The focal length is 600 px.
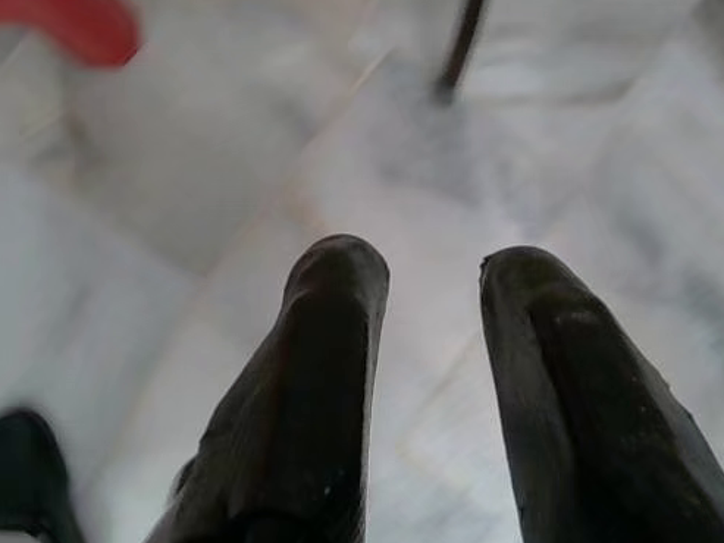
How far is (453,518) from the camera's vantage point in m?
0.661

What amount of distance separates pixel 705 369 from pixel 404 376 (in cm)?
34.5

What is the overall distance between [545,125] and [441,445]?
0.377m

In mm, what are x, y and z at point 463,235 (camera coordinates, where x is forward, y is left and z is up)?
(656, -112, 40)

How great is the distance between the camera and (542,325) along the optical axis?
0.070m

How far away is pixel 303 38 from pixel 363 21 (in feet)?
0.232

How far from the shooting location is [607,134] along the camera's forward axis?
0.660m

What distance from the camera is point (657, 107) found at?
67.3cm

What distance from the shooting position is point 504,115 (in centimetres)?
65.5

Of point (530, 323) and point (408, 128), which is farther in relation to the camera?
point (408, 128)

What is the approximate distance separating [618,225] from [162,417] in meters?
0.544

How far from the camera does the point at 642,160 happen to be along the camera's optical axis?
2.171ft

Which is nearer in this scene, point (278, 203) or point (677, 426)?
point (677, 426)

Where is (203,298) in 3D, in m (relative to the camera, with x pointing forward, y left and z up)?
(0.650, 0.172, -0.028)

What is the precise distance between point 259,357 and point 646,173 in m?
0.692

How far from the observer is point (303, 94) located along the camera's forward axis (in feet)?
2.141

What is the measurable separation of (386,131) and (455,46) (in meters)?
0.127

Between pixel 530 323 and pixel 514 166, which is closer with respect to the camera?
pixel 530 323

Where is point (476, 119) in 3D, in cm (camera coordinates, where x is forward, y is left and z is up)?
(65.4, -12.8, 17.1)

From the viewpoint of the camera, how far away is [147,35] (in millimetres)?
653

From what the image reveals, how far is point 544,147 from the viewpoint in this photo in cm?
65.6
